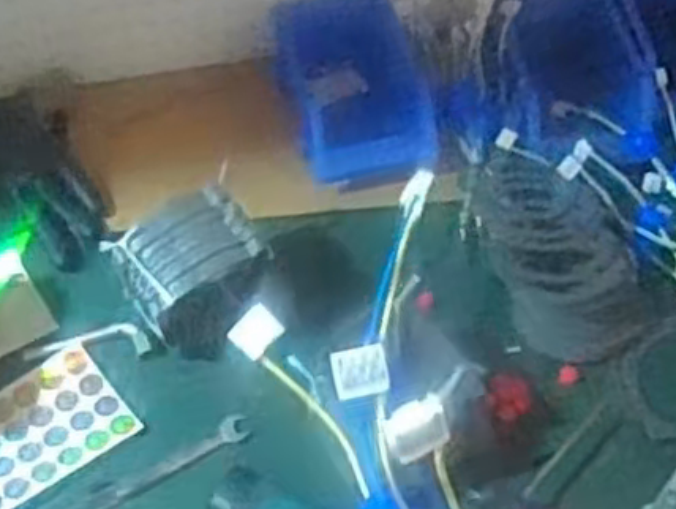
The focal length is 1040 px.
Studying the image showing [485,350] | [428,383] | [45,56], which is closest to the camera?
[428,383]

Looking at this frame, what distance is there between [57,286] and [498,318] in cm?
39.0

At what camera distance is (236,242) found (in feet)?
2.699

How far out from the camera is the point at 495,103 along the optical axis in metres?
0.984

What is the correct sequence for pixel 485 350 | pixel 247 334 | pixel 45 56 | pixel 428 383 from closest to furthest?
pixel 247 334
pixel 428 383
pixel 485 350
pixel 45 56

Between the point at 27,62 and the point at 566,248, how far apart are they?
0.530 metres

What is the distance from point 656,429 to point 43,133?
23.57 inches

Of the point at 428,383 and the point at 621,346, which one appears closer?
the point at 428,383

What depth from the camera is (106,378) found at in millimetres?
856

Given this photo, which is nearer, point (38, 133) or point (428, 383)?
point (428, 383)

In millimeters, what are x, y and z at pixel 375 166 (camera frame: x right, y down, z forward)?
(33, -79, 958)

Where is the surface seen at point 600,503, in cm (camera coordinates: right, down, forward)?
(20.1, 19.2, 80.7)

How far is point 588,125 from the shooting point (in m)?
0.974

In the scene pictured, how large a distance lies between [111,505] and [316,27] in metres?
0.486

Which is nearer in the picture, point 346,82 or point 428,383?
point 428,383

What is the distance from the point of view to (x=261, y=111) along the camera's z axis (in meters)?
1.015

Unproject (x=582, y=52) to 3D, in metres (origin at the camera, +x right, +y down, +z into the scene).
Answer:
(0.222, -0.183, 0.999)

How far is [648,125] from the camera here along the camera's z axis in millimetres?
973

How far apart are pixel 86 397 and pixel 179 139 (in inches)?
10.90

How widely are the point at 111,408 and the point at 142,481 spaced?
7.5 cm

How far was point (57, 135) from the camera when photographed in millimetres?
978

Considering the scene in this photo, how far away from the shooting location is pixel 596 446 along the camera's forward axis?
0.844 metres

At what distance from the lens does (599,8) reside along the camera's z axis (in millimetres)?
1015
